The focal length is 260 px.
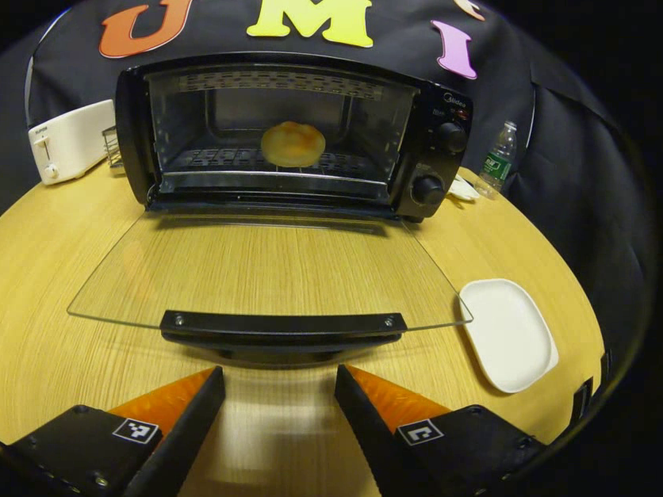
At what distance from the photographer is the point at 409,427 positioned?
6.7cm

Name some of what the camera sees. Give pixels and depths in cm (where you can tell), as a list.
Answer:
- white plate [507,334]
- black electric oven [289,138]: 21.4 cm
- white toaster [70,141]

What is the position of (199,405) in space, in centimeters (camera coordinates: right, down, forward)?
(-5.6, 8.0, 8.1)

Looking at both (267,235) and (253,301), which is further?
(267,235)

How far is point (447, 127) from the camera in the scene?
0.182m

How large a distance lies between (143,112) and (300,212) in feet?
0.620

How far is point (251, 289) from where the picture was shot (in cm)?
17.1

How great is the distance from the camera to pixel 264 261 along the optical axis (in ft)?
0.639

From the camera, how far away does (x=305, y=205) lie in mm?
230

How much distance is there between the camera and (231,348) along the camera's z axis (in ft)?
0.379

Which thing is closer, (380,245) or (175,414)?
(175,414)

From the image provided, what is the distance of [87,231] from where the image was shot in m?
0.178

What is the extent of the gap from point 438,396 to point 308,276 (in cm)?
13.9

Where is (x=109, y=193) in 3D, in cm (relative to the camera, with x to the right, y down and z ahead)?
(-29.3, -9.6, 23.8)

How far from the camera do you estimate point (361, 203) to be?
9.53 inches

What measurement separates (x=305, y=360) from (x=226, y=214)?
0.573 ft

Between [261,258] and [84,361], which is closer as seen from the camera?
[84,361]
